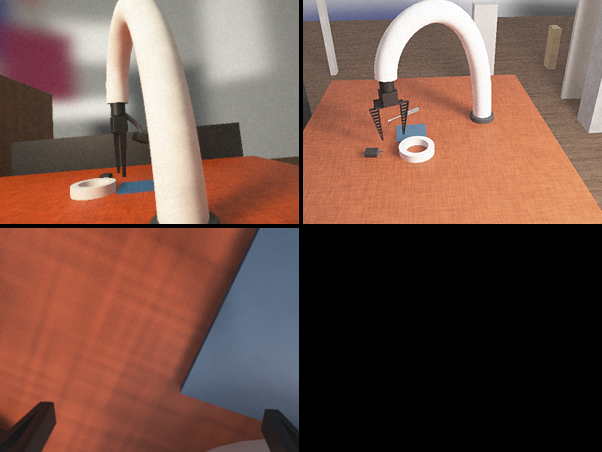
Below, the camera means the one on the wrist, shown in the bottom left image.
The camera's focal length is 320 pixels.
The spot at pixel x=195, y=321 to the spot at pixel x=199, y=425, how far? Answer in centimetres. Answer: ~4.6 cm
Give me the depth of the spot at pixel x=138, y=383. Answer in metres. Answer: ~0.127 m
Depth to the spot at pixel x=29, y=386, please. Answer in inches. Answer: ~5.1 in
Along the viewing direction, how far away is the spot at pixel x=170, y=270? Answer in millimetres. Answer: ~110 mm
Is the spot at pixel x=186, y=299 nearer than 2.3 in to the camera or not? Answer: no
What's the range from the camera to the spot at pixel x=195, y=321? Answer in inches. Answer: ~4.6 in
